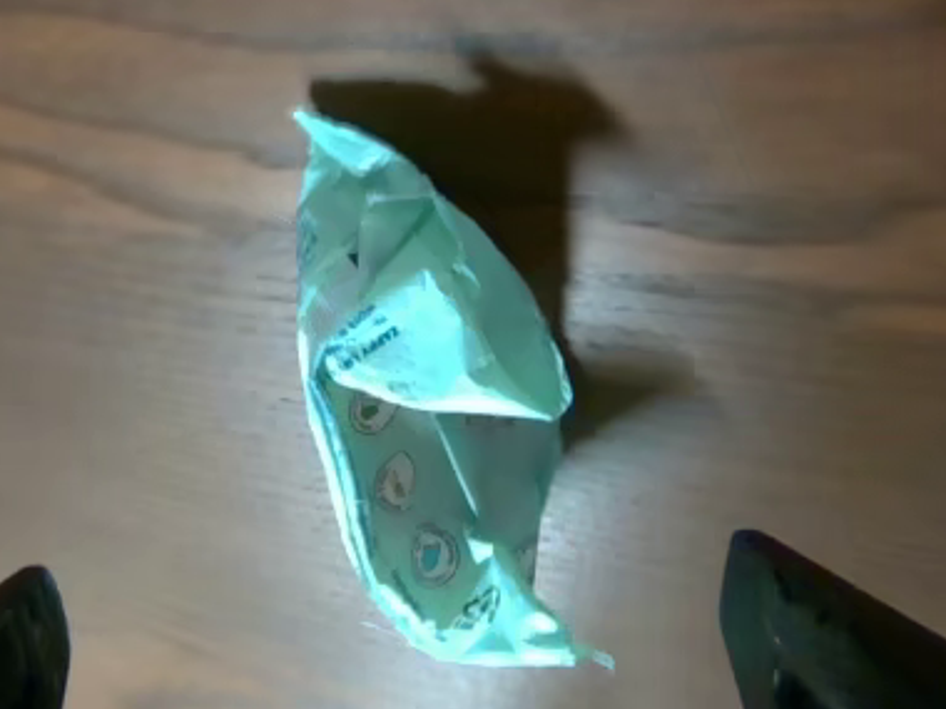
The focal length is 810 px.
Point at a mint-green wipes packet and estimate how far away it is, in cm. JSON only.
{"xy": [429, 354], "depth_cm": 13.0}
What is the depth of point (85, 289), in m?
0.219
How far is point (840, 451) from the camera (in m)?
0.169
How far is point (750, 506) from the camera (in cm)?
18.4
